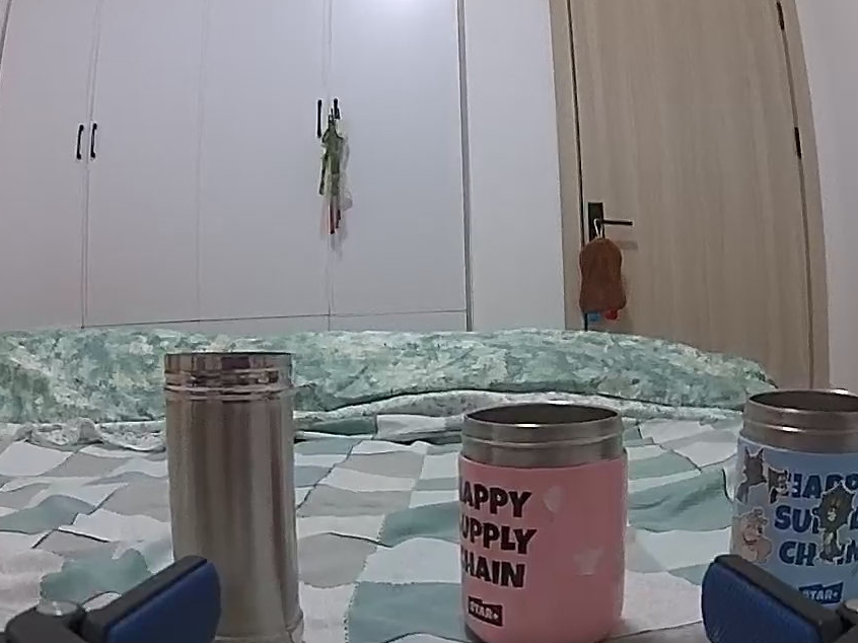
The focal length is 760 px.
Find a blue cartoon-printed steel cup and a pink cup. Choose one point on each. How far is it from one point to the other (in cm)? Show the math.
Blue cartoon-printed steel cup: at (812, 456), depth ≈ 32.9 cm
Pink cup: at (543, 470), depth ≈ 32.5 cm
Difference in the image plane ≈ 13.0 cm
Depth difference = 32.9 - 32.5 = 0.4 cm
Total distance = √(difference in the image plane² + depth difference²) = √(13.0² + 0.4²) = 13.0 cm
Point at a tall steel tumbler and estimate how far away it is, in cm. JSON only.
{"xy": [232, 502], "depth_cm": 32.4}
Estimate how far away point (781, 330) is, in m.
2.39
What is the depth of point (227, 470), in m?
0.32
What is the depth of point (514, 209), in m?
2.34
